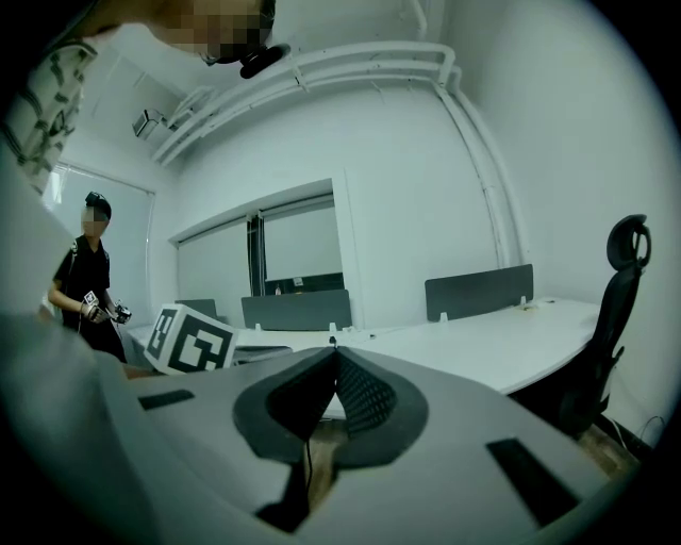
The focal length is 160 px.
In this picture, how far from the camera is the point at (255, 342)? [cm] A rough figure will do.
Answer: 82 cm.
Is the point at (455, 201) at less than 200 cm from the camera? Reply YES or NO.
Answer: YES.
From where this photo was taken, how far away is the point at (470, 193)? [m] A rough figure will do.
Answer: 0.87 m.
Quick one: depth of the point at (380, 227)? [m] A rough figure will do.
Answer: 0.98 m.
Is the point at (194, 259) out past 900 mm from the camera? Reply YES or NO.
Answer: YES.
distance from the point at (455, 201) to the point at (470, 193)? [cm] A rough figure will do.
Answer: 15 cm.
